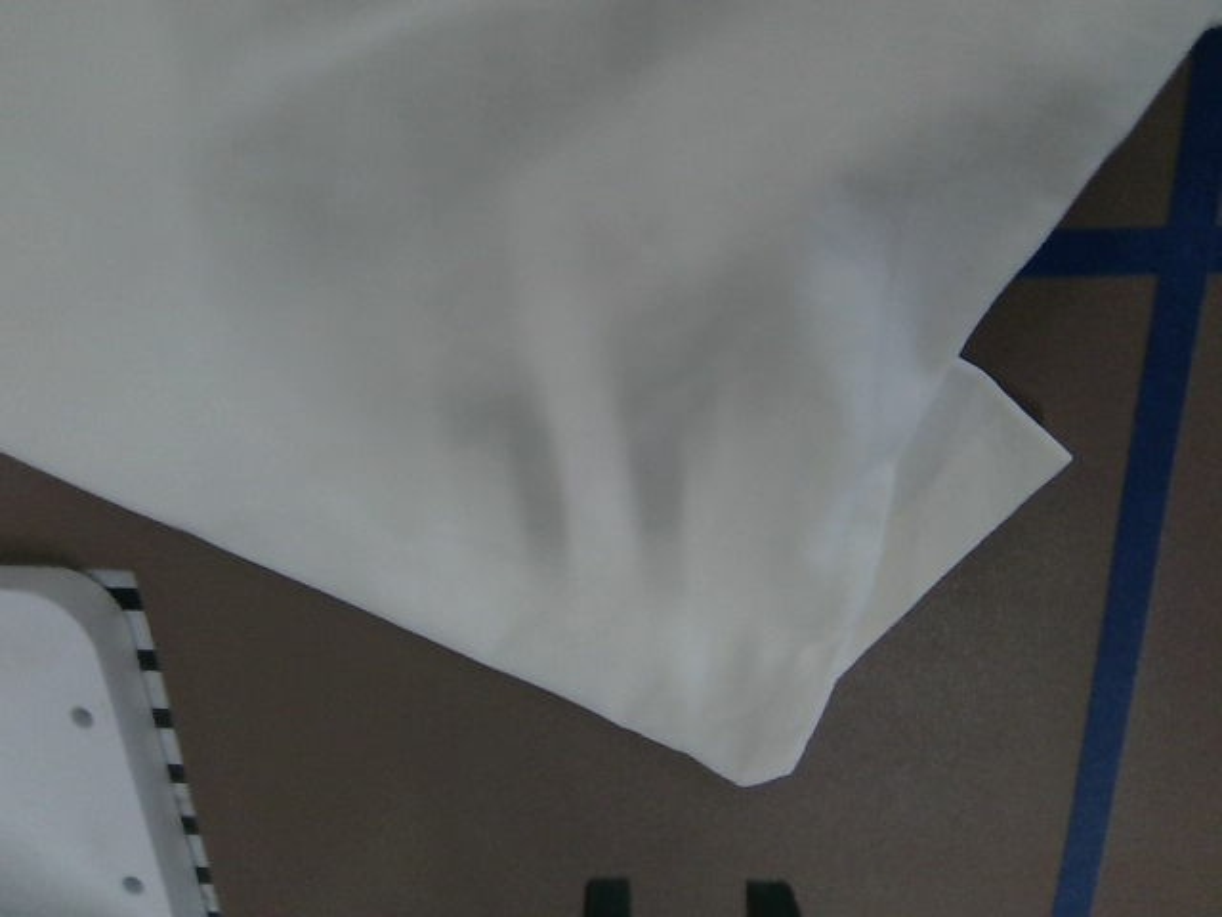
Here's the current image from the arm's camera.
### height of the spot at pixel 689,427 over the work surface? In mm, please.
0 mm

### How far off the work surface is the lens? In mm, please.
198 mm

